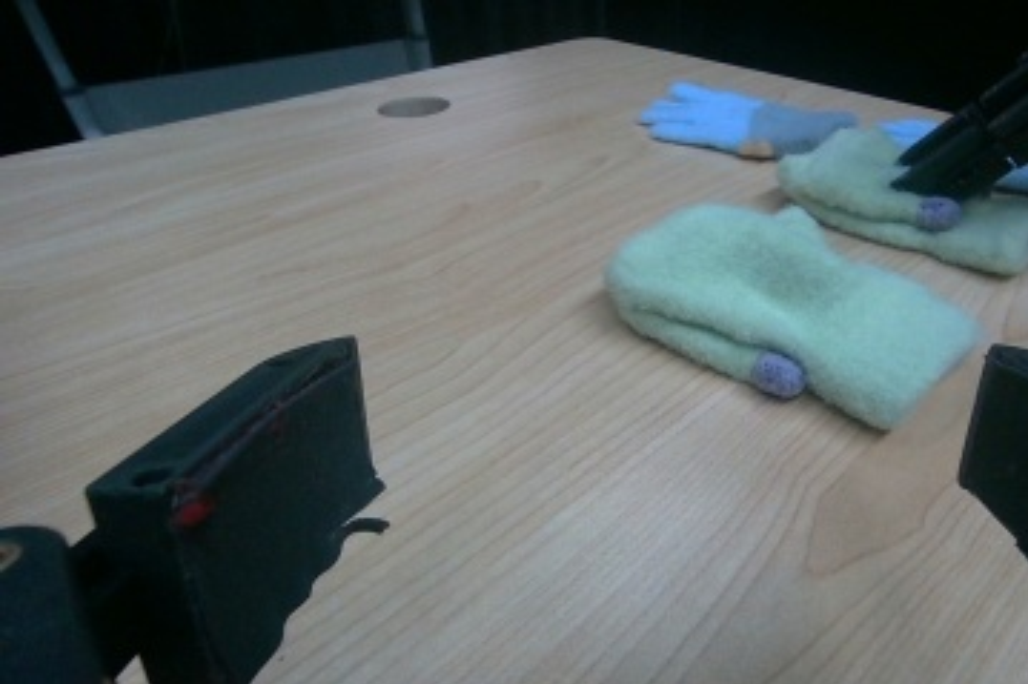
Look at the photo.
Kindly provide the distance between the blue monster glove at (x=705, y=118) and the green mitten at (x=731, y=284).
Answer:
8.4 inches
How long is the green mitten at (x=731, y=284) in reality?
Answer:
4.1 inches
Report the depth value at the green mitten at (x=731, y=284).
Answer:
8.0 inches
